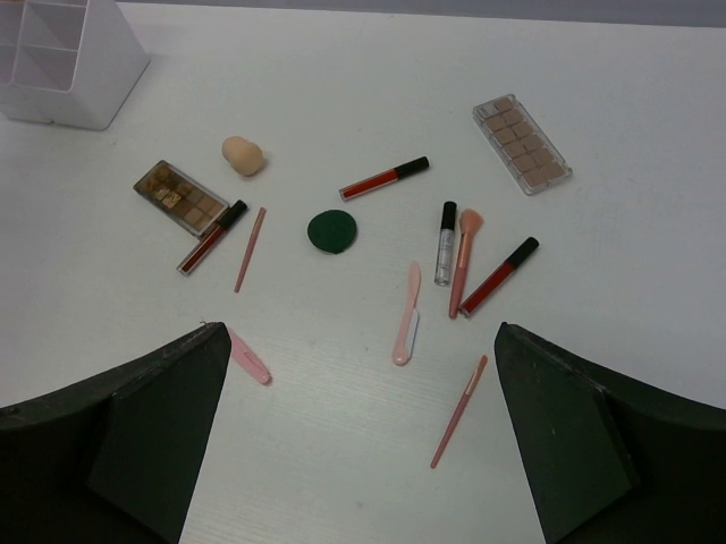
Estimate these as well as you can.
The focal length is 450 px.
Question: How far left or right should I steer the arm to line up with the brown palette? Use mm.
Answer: 211 to the left

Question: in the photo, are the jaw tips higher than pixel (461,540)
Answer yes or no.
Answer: yes

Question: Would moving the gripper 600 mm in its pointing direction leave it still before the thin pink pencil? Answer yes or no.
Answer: no

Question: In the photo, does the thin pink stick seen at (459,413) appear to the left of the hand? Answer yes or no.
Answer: no

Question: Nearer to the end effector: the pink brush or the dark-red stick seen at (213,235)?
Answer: pink brush

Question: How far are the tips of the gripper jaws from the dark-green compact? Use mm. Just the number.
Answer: 329

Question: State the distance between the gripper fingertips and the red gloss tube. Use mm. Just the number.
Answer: 362

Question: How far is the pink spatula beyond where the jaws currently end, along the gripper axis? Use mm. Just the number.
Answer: 152

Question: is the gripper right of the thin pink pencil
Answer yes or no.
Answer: yes

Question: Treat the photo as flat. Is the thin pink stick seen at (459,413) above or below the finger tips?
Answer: below

